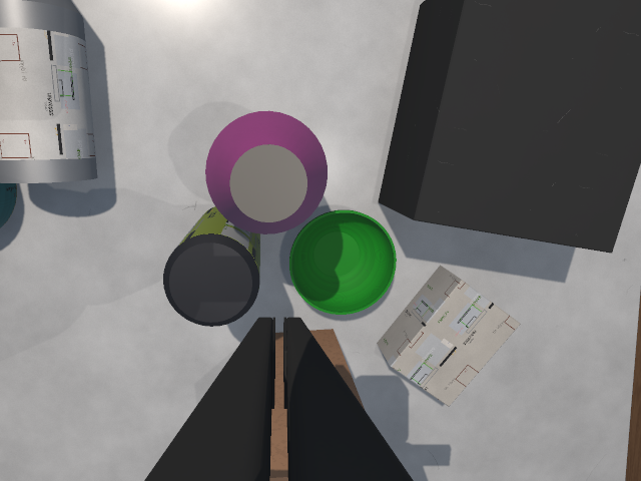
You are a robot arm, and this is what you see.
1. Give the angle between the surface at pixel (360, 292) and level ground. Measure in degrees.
55
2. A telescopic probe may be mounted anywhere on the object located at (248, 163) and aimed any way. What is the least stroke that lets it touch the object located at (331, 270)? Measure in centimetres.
2
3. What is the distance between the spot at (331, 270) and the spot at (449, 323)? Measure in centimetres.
10
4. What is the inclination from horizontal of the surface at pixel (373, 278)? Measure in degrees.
53
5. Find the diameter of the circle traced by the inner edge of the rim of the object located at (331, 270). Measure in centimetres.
8
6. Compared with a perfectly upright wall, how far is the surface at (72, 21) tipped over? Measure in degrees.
17
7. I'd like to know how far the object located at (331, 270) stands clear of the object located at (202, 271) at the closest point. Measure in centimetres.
2
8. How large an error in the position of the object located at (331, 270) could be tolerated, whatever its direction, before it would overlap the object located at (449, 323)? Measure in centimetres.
4
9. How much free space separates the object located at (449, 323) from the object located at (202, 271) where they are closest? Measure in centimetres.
13
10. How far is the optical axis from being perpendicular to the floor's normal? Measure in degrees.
76
